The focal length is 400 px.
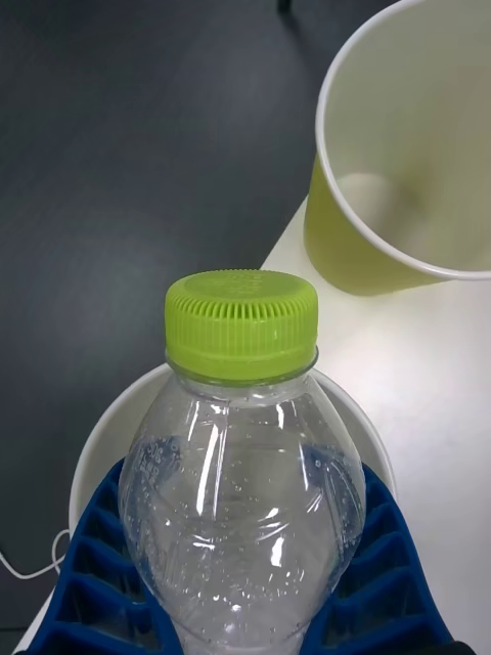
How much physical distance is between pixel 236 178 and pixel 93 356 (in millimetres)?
725

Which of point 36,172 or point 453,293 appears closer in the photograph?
point 453,293

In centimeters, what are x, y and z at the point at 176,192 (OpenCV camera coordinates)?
(-21.7, -44.0, 129.3)

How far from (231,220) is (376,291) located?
0.92 m

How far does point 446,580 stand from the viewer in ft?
1.54

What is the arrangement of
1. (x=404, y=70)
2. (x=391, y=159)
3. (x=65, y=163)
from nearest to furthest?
(x=404, y=70) < (x=391, y=159) < (x=65, y=163)

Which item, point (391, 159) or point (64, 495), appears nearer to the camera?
point (391, 159)

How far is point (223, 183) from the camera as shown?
1285 millimetres

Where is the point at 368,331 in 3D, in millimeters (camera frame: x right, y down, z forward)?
(153, 2, 492)

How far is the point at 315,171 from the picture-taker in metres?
0.31

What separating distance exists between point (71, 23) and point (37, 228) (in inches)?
28.51

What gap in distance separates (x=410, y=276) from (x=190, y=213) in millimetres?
1081

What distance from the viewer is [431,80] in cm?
34.0

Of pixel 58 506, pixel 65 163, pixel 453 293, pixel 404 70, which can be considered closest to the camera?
pixel 404 70

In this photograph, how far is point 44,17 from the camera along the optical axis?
137.5cm

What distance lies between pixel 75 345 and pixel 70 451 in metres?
0.33

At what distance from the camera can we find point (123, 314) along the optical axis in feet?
4.16

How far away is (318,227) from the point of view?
1.220ft

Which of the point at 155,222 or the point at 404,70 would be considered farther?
the point at 155,222

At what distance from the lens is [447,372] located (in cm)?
49.0

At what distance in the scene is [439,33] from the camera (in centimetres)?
29.9

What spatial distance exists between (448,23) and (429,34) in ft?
0.04

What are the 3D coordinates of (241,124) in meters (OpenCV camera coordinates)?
(-0.006, -0.664, 1.296)
